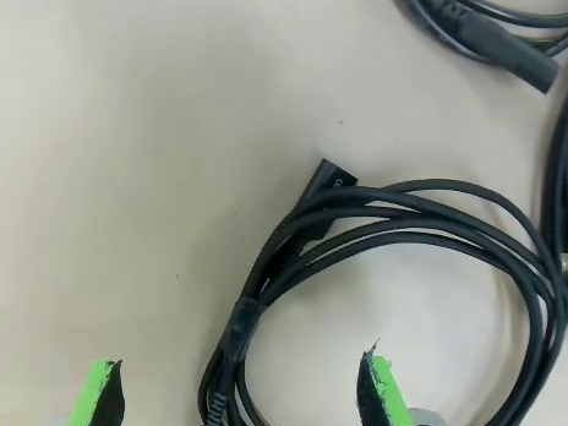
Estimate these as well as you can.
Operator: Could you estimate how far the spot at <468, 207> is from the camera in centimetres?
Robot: Approximately 19.5 centimetres.
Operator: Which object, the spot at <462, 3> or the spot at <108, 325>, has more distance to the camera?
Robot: The spot at <108, 325>.
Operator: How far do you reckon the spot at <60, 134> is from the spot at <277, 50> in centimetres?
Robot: Approximately 10.5 centimetres.
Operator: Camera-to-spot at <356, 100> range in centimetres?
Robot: Approximately 18.8 centimetres.
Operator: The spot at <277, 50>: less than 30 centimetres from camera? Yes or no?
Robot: Yes.
